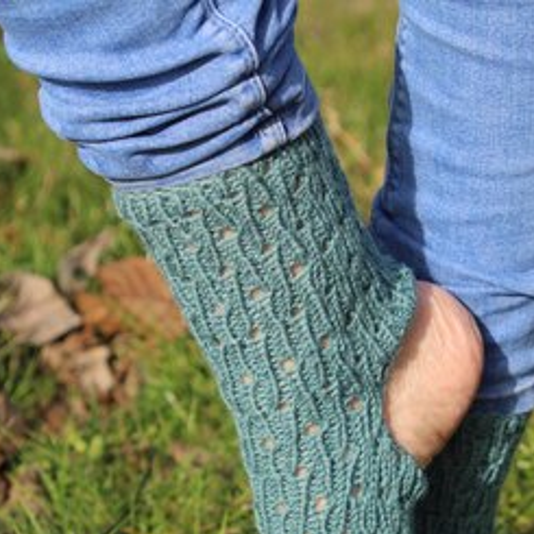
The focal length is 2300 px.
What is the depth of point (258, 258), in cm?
84.2
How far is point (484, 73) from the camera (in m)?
0.854
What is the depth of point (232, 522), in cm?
111.1
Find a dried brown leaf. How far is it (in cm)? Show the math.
Pixel: (142, 297)
Endpoints: (112, 262), (179, 336)
Span in pixels = √((179 − 112)² + (336 − 262)²) = 100 px
True span ≈ 5.5 cm
Depth = focal length × true span / span in pixels = 2300 × 5.5 / 100 = 126.5 cm
